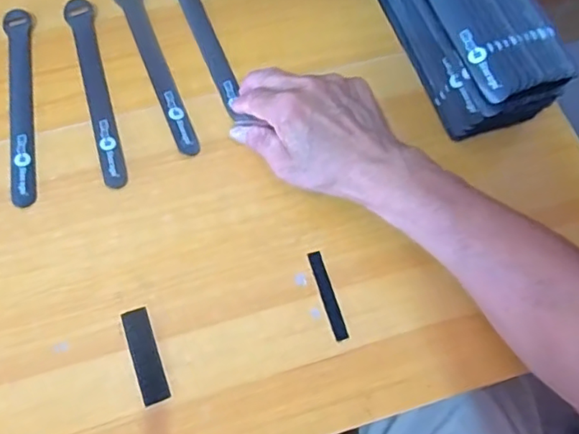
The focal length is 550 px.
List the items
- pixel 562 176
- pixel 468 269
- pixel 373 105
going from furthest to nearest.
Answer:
pixel 562 176, pixel 373 105, pixel 468 269

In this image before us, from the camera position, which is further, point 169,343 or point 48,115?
point 48,115

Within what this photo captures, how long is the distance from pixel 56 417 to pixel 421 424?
0.32 metres

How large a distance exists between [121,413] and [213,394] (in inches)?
2.59

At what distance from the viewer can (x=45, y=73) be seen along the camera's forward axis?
18.76 inches

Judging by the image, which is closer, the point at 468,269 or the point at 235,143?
the point at 468,269

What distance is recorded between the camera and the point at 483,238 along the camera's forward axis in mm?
370

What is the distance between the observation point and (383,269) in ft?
1.42

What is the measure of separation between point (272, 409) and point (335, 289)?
10.3cm

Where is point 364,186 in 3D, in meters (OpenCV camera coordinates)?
(0.052, -0.021, 0.402)

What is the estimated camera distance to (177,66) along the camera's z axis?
0.50 metres

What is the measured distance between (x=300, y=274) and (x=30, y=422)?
0.22 metres

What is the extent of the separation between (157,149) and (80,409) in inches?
8.56

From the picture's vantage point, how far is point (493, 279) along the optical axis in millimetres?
368

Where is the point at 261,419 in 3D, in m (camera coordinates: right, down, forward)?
(-0.021, 0.143, 0.376)

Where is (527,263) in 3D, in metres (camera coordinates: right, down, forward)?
(0.147, 0.030, 0.360)

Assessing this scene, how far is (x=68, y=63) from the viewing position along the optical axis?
48.3 centimetres

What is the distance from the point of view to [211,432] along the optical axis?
369 mm

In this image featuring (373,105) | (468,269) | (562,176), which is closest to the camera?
(468,269)

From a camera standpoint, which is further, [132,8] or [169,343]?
[132,8]

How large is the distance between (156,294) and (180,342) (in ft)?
0.13

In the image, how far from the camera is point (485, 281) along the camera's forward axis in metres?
0.37

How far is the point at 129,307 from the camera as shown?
0.40m
